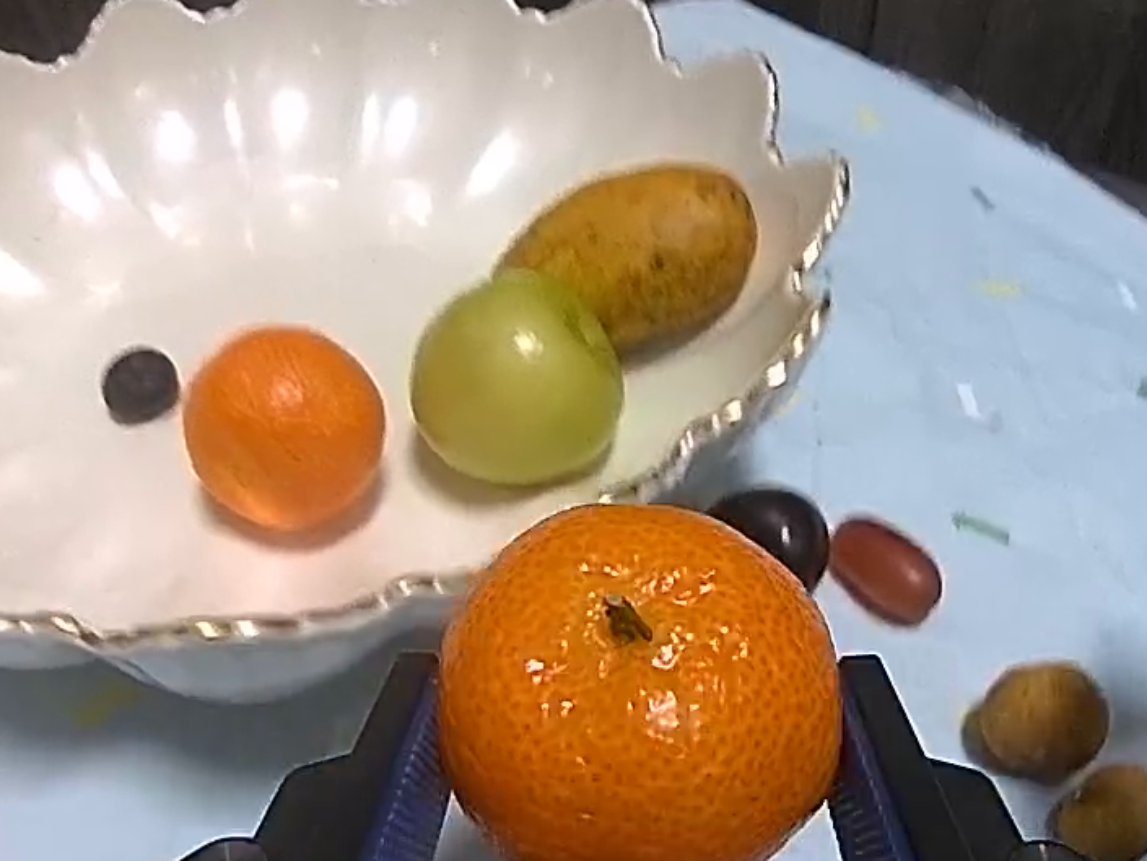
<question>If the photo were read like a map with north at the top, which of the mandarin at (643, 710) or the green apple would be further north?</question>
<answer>The green apple</answer>
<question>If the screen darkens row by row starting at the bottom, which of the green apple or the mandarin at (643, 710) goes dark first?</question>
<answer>The mandarin</answer>
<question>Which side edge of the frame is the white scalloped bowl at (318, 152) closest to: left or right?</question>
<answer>Left</answer>
